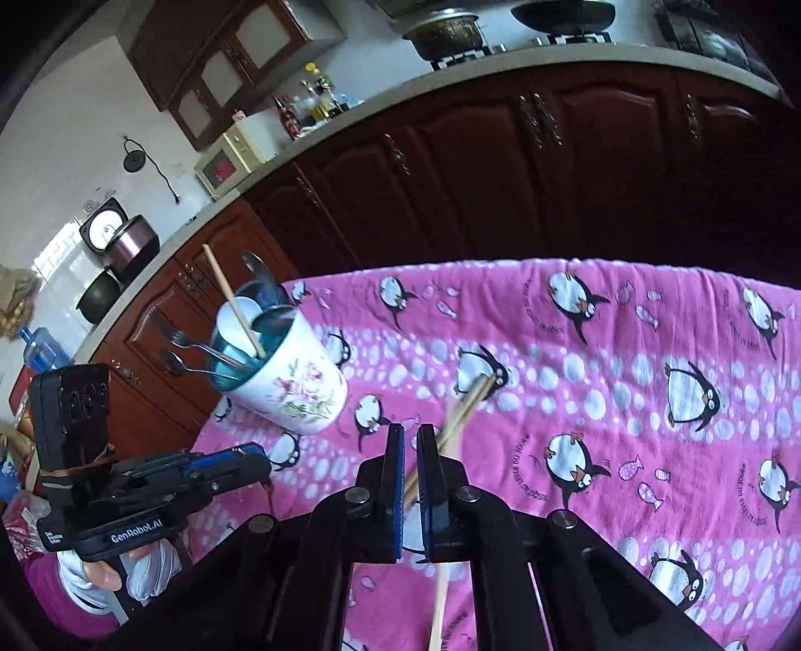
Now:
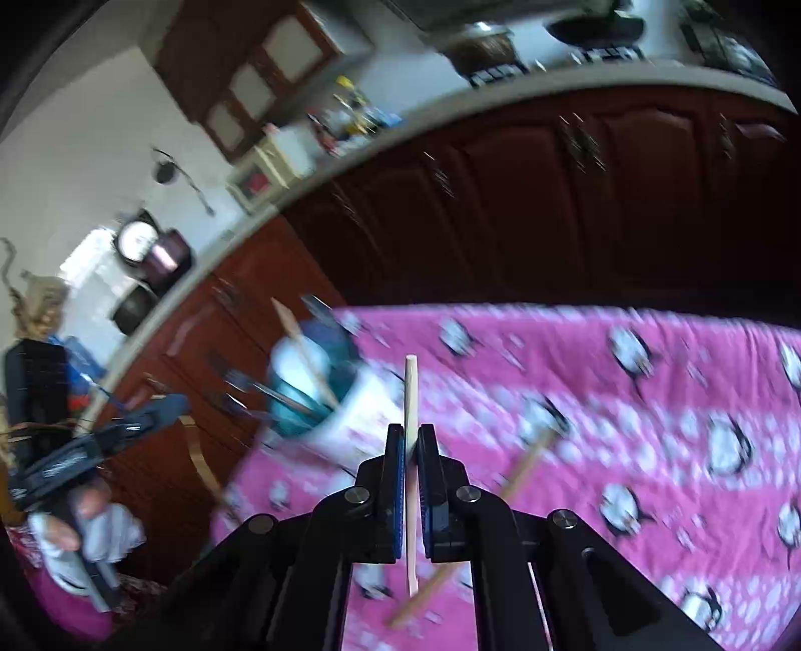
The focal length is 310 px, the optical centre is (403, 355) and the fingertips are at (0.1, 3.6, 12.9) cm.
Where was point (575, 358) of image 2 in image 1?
[511, 305]
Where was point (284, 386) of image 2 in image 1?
[226, 347]
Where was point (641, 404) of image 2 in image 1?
[586, 350]
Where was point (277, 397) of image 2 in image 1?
[218, 356]
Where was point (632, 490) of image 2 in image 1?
[581, 441]
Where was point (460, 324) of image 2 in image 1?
[394, 278]
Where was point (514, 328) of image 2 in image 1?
[447, 278]
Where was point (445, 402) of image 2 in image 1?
[382, 359]
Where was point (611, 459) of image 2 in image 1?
[554, 408]
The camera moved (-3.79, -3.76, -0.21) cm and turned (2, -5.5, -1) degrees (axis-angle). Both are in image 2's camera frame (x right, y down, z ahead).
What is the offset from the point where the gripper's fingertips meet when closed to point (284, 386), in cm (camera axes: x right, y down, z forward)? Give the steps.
Same point in image 1: (226, 347)
Lens distortion: too large to triangulate
Depth: about 32.6 cm
Right of the camera: about -13.3 cm
Down from the camera: about 3.4 cm
From the fingertips = (right, down, depth) - fingertips = (-13.3, 3.4, 32.6) - (0.1, 3.6, 12.9) = (-13.4, -0.2, 19.7) cm
Between the fingers? no
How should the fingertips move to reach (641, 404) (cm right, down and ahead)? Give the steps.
Same point in image 1: (586, 350)
Lens distortion: too large to triangulate
Depth: about 21.2 cm
Right of the camera: about 21.0 cm
Down from the camera: about 4.3 cm
From the fingertips = (right, down, depth) - fingertips = (21.0, 4.3, 21.2) - (0.1, 3.6, 12.9) = (20.9, 0.7, 8.3) cm
Between the fingers? no
